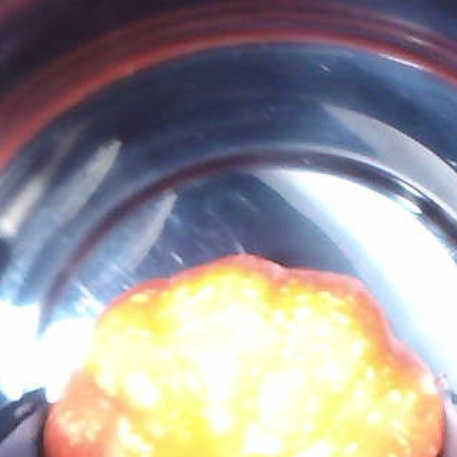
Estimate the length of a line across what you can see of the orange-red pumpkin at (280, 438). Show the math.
True span ~ 6.7 cm
Opposite edges: (46, 438), (442, 438)
Span in the image = 442 - 46 = 396 px
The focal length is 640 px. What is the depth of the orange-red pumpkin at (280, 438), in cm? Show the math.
Distance from the camera = focal length * true span / span in the image = 640 * 6.7 / 396 = 10.8 cm
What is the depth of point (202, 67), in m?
0.156
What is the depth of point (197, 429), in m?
0.108
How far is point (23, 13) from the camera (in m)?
0.123
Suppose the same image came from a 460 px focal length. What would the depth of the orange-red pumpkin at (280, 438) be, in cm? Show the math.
Distance from the camera = focal length * true span / span in the image = 460 * 6.7 / 396 = 7.8 cm
